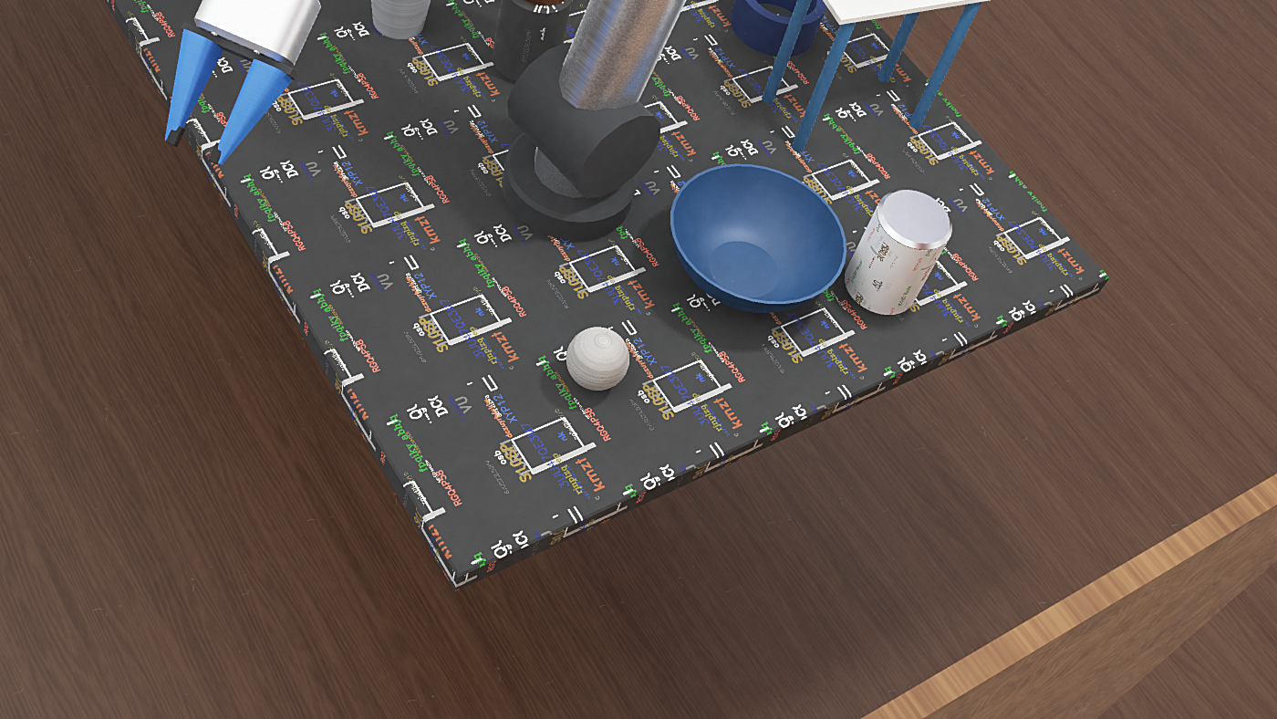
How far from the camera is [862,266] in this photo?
1.445 m

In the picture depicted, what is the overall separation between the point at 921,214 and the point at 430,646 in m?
0.843

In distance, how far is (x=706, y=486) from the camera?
207.1 centimetres

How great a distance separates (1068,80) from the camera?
2742 mm

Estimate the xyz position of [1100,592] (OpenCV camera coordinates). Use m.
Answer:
(0.330, 0.167, 1.071)

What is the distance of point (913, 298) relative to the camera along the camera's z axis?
1.468 metres

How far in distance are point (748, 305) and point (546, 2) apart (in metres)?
0.369

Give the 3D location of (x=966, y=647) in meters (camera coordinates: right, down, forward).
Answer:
(0.439, 0.385, 2.004)

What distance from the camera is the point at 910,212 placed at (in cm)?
141.1

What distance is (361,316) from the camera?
4.435 ft

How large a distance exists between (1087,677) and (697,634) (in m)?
0.650

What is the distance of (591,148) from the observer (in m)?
1.347

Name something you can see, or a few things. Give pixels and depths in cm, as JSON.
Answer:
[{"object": "bowl", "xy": [756, 237], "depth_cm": 149.6}, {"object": "ball", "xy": [597, 359], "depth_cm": 131.3}]

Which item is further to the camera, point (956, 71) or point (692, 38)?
point (956, 71)

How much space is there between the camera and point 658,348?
139.8cm

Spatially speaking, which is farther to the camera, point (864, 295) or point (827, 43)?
point (827, 43)

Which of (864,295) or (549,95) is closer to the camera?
(549,95)

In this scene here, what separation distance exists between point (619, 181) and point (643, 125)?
0.071 m
